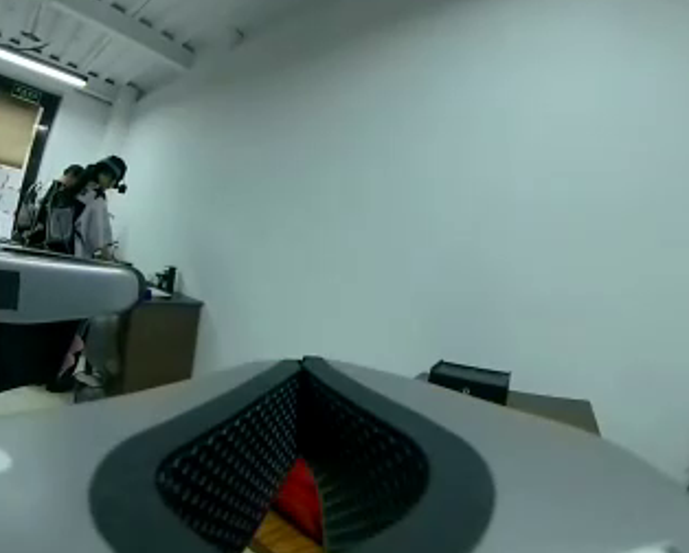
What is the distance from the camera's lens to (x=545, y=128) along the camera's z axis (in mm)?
995

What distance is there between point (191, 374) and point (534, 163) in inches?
82.93

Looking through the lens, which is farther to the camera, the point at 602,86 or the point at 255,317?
the point at 255,317

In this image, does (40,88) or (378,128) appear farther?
(40,88)

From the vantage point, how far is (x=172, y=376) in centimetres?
185.7

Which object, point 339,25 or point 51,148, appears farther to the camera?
point 51,148

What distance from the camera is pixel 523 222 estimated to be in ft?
3.460

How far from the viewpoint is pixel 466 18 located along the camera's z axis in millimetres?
1112

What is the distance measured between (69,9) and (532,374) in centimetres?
335.1

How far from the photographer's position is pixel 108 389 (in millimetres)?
1716

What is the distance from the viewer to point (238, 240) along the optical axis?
5.869 feet

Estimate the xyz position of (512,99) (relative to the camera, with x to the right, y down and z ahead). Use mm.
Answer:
(634, -617, 1049)

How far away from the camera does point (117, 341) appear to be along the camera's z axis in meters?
1.662

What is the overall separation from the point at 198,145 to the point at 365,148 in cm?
137.4

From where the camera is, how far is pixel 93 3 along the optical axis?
147.9cm

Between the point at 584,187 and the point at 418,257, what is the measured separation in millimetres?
626

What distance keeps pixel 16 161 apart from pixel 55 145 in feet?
1.581

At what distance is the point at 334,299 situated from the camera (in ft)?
4.758

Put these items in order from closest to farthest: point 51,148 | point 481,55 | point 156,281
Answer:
point 481,55 < point 156,281 < point 51,148

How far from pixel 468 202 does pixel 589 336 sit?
595mm

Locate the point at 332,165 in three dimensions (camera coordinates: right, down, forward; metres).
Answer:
(-0.051, -0.509, 1.470)

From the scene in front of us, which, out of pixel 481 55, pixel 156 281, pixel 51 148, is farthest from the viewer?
pixel 51 148

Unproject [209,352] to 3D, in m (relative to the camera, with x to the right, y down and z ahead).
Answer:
(-0.781, 0.467, 1.883)
